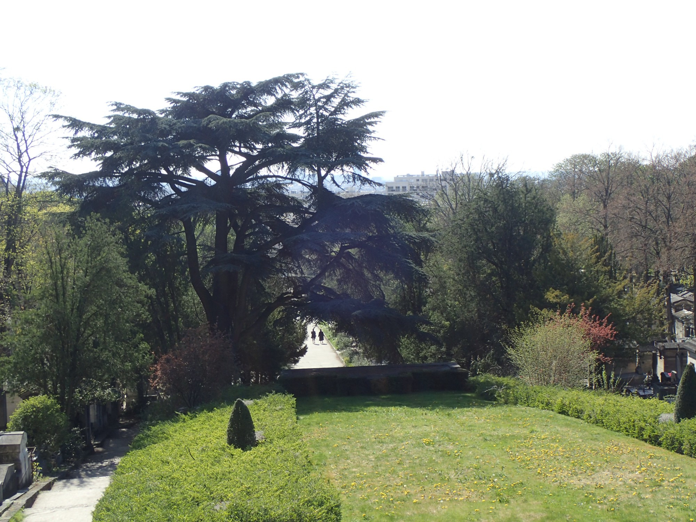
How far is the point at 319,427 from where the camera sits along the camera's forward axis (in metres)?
13.9

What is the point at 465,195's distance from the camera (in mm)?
41938

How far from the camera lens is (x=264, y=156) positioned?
73.2 feet

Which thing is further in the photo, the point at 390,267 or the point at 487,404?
the point at 390,267

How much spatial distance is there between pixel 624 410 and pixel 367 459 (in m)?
5.74

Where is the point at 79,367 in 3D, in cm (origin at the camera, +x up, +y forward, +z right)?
(-311, 1684, -787)

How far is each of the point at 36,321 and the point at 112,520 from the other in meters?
12.5

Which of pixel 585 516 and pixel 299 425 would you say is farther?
pixel 299 425

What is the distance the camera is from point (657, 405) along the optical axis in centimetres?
1260

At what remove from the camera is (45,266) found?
1694 centimetres

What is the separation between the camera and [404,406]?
1716 centimetres

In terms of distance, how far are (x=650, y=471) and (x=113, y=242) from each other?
51.6 ft

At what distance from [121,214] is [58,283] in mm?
4968

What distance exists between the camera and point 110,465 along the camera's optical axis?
16.0 metres

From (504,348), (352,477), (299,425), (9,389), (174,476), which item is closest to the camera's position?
(174,476)

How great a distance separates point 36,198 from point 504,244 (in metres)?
20.5

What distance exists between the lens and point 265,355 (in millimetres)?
25656

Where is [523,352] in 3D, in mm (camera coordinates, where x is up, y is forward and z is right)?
(-2851, 17953, 5489)

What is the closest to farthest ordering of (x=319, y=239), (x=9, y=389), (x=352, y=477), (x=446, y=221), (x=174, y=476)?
(x=174, y=476) → (x=352, y=477) → (x=9, y=389) → (x=319, y=239) → (x=446, y=221)

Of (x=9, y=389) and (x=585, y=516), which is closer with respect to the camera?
(x=585, y=516)

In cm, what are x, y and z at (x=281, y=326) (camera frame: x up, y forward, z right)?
(-269, 2344, -271)

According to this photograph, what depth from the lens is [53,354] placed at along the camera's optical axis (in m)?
16.7

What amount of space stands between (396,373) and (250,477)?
14.2m
